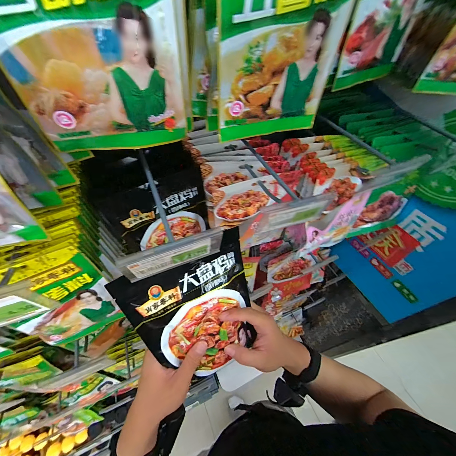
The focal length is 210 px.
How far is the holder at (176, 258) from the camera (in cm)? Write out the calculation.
Edges: (120, 271), (222, 238)
Real size ≈ 10.8 cm
Apparent size = √((222 − 120)² + (271 − 238)²) = 107 px
Distance = focal length × real size / apparent size = 210 × 10.8 / 107 = 21.2 cm
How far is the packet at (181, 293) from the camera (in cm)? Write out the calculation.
Edges: (106, 289), (238, 230)
Real size ≈ 19.4 cm
Apparent size = √((238 − 106)² + (289 − 230)²) = 145 px
Distance = focal length × real size / apparent size = 210 × 19.4 / 145 = 28.1 cm
